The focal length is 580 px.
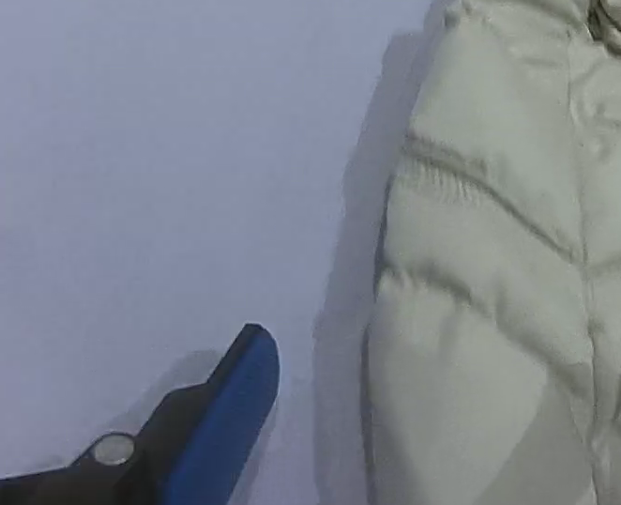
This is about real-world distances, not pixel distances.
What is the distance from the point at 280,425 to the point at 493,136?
0.102 metres

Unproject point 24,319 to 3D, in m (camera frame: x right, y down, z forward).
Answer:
(-0.073, 0.018, 0.132)

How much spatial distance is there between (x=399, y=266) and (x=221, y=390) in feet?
0.206

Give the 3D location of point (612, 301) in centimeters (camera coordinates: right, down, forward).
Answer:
(8.0, 1.5, 14.0)

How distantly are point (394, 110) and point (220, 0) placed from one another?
7.5 cm

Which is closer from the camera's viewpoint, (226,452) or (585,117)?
(226,452)

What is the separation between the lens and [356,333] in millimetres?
157

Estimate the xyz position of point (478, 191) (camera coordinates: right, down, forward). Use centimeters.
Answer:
(4.6, -1.6, 15.2)

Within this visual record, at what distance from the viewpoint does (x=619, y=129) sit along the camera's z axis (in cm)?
17.9

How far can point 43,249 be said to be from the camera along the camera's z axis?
0.140 meters

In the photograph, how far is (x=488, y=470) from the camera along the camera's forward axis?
4.51 inches

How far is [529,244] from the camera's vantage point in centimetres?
14.6

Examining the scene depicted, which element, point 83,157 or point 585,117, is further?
point 585,117

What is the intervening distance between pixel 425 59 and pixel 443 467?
0.505ft

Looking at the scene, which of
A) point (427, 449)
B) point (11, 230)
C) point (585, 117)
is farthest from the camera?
point (585, 117)

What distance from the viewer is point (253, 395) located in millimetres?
111

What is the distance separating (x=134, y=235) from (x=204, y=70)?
6.0cm

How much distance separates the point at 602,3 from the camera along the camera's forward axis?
199mm

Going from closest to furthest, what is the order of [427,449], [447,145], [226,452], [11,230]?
[226,452]
[427,449]
[11,230]
[447,145]

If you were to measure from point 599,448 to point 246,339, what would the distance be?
85 millimetres

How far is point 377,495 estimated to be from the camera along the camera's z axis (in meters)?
0.129

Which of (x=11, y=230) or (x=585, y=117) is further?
(x=585, y=117)

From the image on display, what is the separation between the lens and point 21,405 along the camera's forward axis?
0.124 meters
